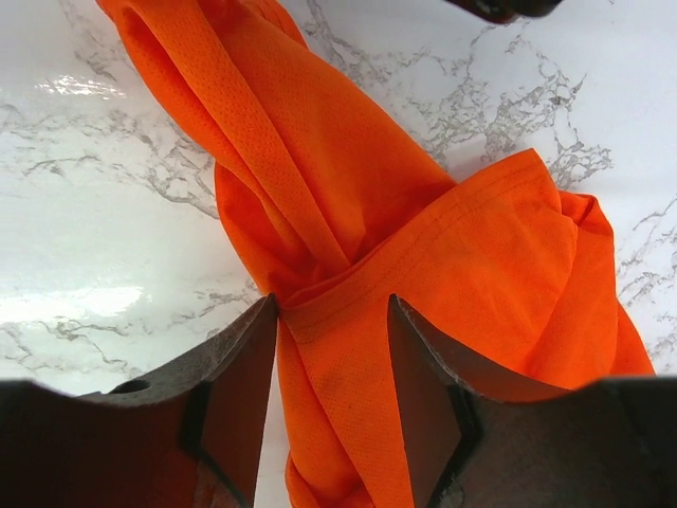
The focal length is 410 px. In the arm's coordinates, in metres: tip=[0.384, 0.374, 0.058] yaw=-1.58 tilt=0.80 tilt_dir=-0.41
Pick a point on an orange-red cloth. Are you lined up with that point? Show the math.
Orange-red cloth: at (342, 217)
Spot straight below the gripper: (320, 304)
Offset right in the image ≈ 0.010 m
Offset up in the image ≈ 0.033 m
Image right, in the arm's axes = (cos(yaw), sin(yaw)) = (cos(-1.58), sin(-1.58)) = (-0.009, -1.000)
Image up, in the arm's axes = (-sin(yaw), cos(yaw)) = (1.000, -0.009)
Move = offset right · image right + offset up · image up = 0.010 · (-0.009, -1.000) + 0.033 · (1.000, -0.009) = (0.033, -0.010) m
Goal = tip + move = (0.384, 0.374) + (0.033, -0.010) = (0.417, 0.364) m
Distance to move = √(0.033² + (-0.010)²) = 0.034 m
Lined up (within 0.02 m)? 0.034 ≥ 0.02, so no
